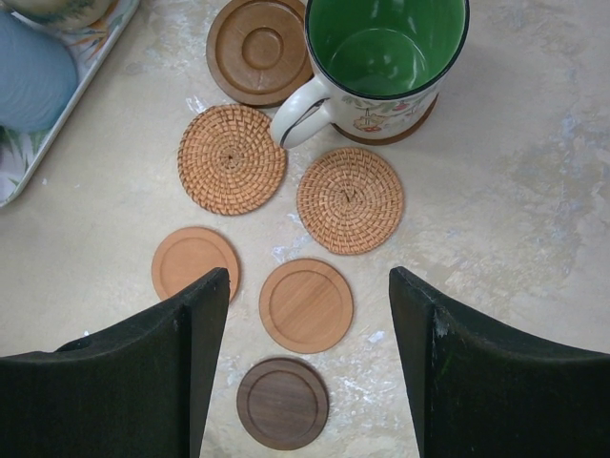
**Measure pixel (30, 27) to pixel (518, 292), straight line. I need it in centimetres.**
50.1 centimetres

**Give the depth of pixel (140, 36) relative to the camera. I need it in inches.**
14.7 inches

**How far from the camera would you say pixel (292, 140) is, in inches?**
11.6 inches

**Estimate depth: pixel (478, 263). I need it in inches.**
13.5 inches

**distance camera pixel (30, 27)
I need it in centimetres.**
33.2 centimetres

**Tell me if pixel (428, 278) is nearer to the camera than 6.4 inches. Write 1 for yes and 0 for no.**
0

